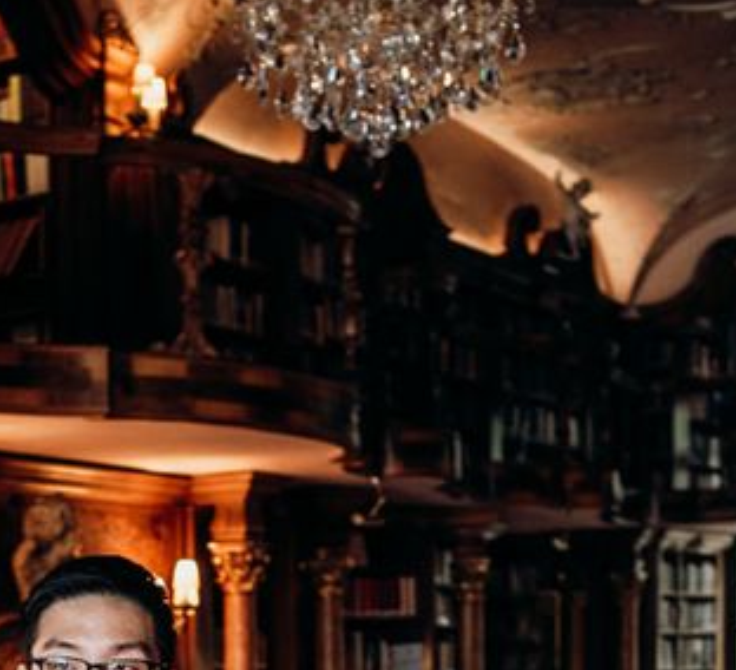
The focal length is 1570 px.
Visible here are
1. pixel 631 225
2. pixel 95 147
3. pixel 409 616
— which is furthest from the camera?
pixel 631 225

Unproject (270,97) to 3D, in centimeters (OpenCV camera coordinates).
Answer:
(-32, -77, 518)

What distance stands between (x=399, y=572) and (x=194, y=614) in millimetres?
2631

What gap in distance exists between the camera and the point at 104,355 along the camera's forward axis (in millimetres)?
6325

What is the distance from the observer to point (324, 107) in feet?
16.1

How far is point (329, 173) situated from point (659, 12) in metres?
2.28

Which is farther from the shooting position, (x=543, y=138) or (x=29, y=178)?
(x=543, y=138)

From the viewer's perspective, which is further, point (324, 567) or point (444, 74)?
point (324, 567)

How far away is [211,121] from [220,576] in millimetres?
2575

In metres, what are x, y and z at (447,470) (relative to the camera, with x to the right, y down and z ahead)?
(0.46, 0.79, 9.26)

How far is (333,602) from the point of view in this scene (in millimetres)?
9411

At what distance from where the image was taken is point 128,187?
24.2 feet

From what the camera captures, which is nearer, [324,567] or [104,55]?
[104,55]

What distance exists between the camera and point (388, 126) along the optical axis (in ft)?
16.1

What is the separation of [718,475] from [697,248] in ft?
6.73

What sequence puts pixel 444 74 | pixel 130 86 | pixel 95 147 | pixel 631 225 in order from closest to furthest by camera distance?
1. pixel 444 74
2. pixel 95 147
3. pixel 130 86
4. pixel 631 225

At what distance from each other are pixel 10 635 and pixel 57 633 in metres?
5.55

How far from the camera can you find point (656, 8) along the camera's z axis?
391 inches

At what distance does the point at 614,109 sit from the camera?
11.8 m

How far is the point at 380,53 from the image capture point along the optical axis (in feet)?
15.4

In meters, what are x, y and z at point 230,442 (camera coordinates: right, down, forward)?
(-0.65, 0.50, 7.34)

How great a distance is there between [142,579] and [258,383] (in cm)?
473

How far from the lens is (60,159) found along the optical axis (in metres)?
7.36
